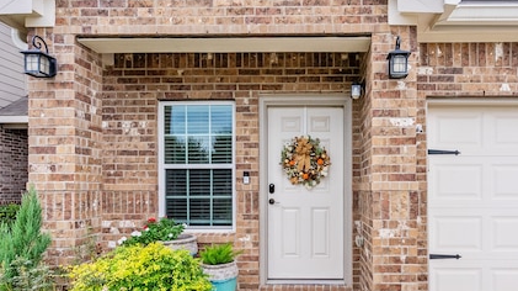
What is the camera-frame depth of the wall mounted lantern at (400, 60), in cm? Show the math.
Edge pixels: (399, 35), (394, 79)
Real size parallel to the image plane ≈ 38.6 cm
Size in pixels = √((399 - 394)² + (79 - 35)²) = 44 px
Focal length ≈ 390 px
Distance from the camera = focal length · real size / size in pixels = 390 · 38.6 / 44 = 342.1 cm
